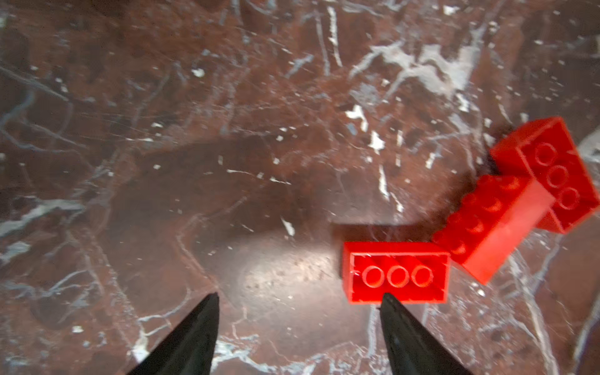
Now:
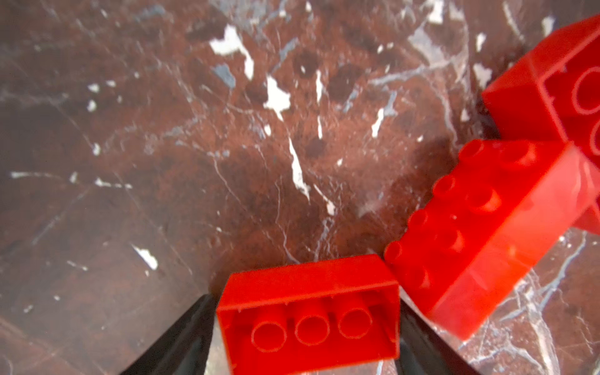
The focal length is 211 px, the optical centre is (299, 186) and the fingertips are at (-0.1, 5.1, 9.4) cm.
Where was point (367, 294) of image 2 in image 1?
[429, 259]
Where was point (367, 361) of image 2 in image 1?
[426, 302]
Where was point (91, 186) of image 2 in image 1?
[268, 181]
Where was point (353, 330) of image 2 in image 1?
[421, 280]
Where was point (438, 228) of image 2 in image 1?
[466, 221]
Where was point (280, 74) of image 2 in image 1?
[380, 130]
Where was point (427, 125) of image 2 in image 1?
[458, 164]
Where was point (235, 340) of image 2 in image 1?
[354, 275]
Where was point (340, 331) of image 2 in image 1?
[413, 280]
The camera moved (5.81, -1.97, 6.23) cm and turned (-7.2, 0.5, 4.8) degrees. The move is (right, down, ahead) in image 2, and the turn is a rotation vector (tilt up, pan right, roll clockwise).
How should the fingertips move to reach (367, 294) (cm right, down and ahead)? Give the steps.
Match in image 1: (429, 259)
Lens distortion: small
With the camera's turn undone = (429, 259) rotated by (7.2, -0.5, -4.8) degrees = (427, 220)
Parallax in y = 220 - 294 = -74 px
Pixels from centre = 220 - 186 = 34 px
Depth = (focal length · move down - pixels from centre · move ahead) / parallax = (211 · (-1.97) - 34 · 6.23) / (-74) = (-415.67 - 211.82) / (-74) = -627.49 / (-74) = 8.5 cm
Right of the camera ≈ 2.7 cm
Down from the camera ≈ 4.1 cm
Offset = (right, down, depth) - fingertips = (2.7, 4.1, 8.5) - (-0.1, 5.1, 9.4) = (2.8, -1.0, -0.9) cm
Would closing now pinch that exact spot? maybe
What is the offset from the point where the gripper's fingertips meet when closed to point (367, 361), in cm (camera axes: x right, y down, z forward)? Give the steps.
Match in image 1: (426, 302)
Lens distortion: small
With the camera's turn undone = (426, 302) rotated by (7.2, -0.5, -4.8) degrees = (424, 259)
Parallax in y = 259 - 361 = -102 px
Pixels from centre = 259 - 186 = 73 px
Depth = (focal length · move down - pixels from centre · move ahead) / parallax = (211 · (-1.97) - 73 · 6.23) / (-102) = (-415.67 - 454.79) / (-102) = -870.46 / (-102) = 8.5 cm
Right of the camera ≈ 2.8 cm
Down from the camera ≈ 6.6 cm
Offset = (right, down, depth) - fingertips = (2.8, 6.6, 8.5) - (-0.1, 5.1, 9.4) = (2.9, 1.5, -0.9) cm
Would closing now pinch that exact spot? maybe
